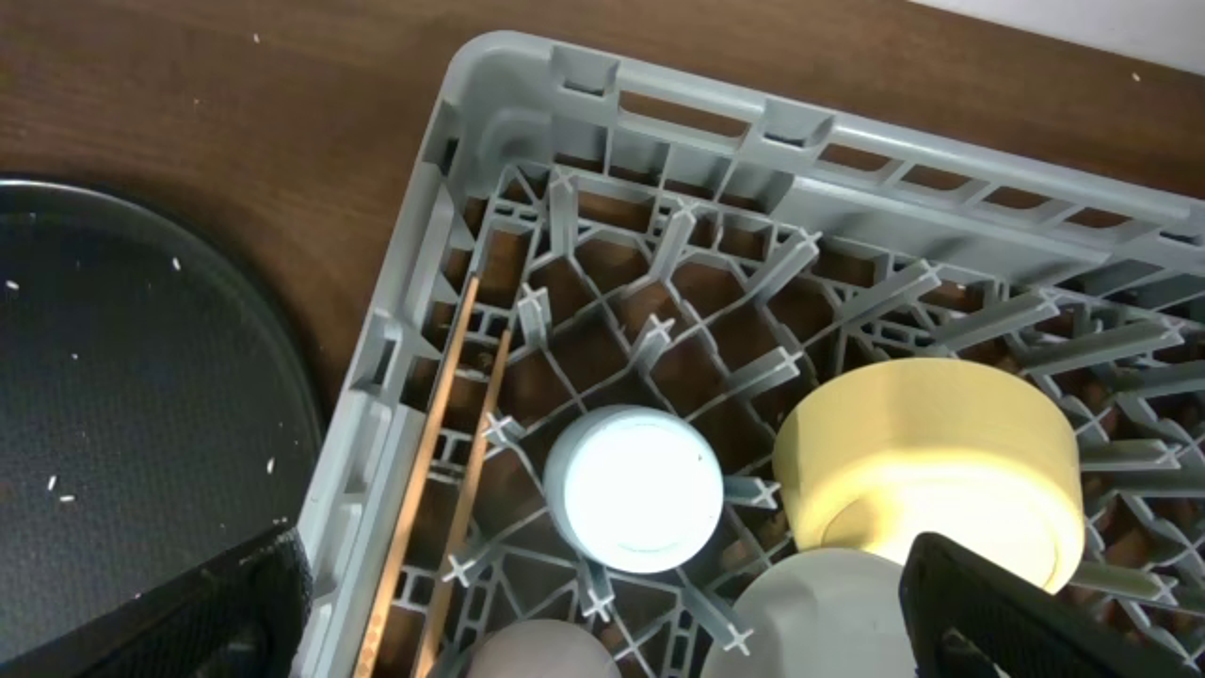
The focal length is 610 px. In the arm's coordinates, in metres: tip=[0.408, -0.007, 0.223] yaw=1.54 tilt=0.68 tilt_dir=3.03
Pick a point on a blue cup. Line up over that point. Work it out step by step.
Blue cup: at (633, 492)
Going straight down, the gripper lands at: (574, 524)
Error right in the picture ≈ 0.021 m
Error up in the picture ≈ 0.012 m
Picture right, in the arm's axes = (cos(yaw), sin(yaw)) = (cos(1.54), sin(1.54)) = (0.031, 1.000)
Picture up, in the arm's axes = (-sin(yaw), cos(yaw)) = (-1.000, 0.031)
Move = error right · picture right + error up · picture up = 0.021 · (0.031, 1.000) + 0.012 · (-1.000, 0.031) = (-0.011, 0.021) m
New position = tip + move = (0.408, -0.007) + (-0.011, 0.021) = (0.397, 0.014) m
Length of the move = √((-0.011)² + 0.021²) = 0.024 m
Lined up already (within 0.02 m)? 0.024 ≥ 0.02, so no
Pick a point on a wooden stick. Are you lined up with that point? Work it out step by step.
Wooden stick: at (469, 475)
Going straight down, the gripper lands at: (574, 524)
Error right in the picture ≈ -0.049 m
Error up in the picture ≈ 0.020 m
Picture right, in the arm's axes = (cos(yaw), sin(yaw)) = (cos(1.54), sin(1.54)) = (0.031, 1.000)
Picture up, in the arm's axes = (-sin(yaw), cos(yaw)) = (-1.000, 0.031)
Move = error right · picture right + error up · picture up = -0.049 · (0.031, 1.000) + 0.020 · (-1.000, 0.031) = (-0.022, -0.048) m
New position = tip + move = (0.408, -0.007) + (-0.022, -0.048) = (0.386, -0.055) m
Length of the move = √((-0.022)² + (-0.048)²) = 0.053 m
Lined up (within 0.02 m)? 0.053 ≥ 0.02, so no
